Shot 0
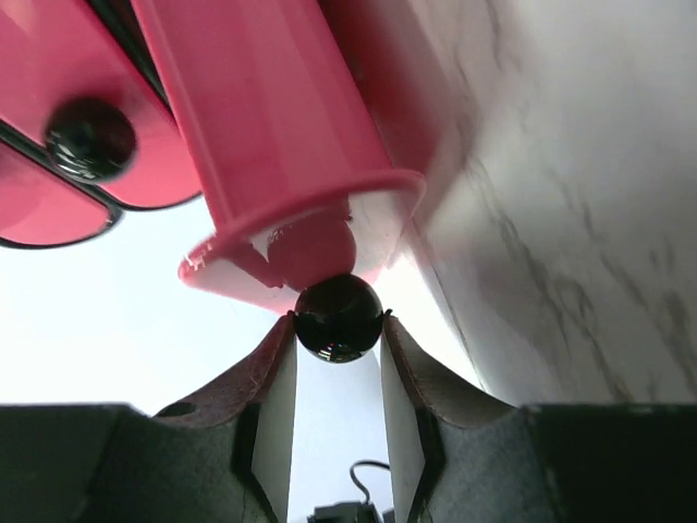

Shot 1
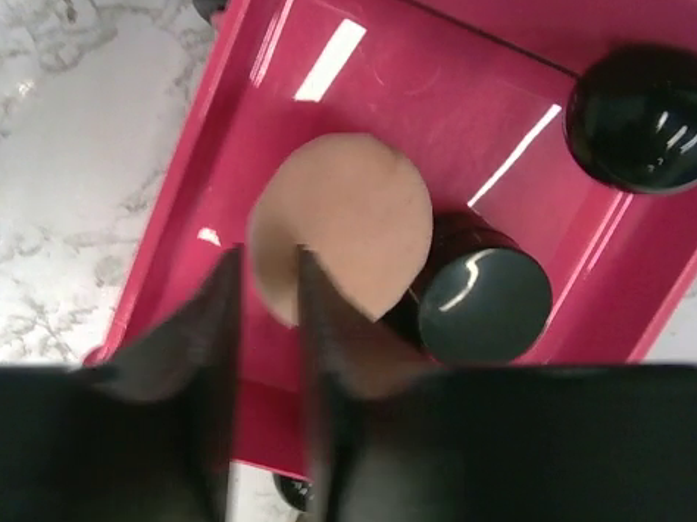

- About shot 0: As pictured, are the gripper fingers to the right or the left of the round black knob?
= right
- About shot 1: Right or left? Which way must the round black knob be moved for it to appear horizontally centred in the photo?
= left
